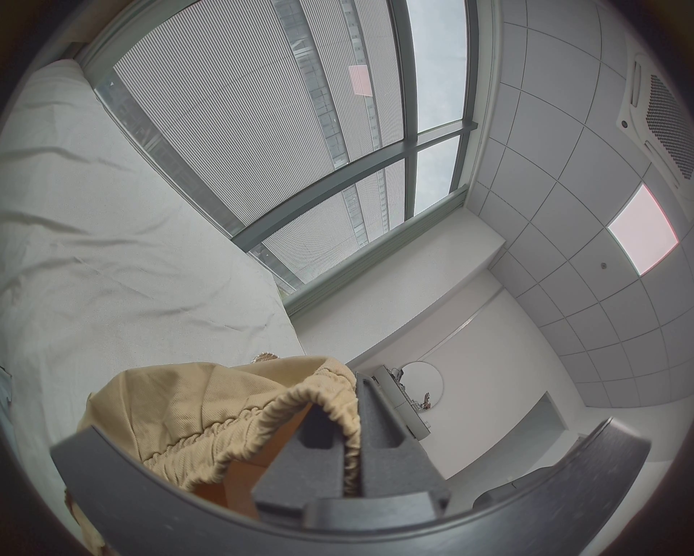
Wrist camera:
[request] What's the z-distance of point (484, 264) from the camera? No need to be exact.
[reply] 2.14m
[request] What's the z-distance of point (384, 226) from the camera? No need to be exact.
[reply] 2.03m
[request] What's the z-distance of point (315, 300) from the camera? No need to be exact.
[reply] 2.06m
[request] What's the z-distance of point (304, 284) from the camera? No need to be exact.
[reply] 2.00m
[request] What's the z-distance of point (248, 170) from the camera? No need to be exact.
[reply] 1.00m
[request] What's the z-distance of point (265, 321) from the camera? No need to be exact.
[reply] 0.95m
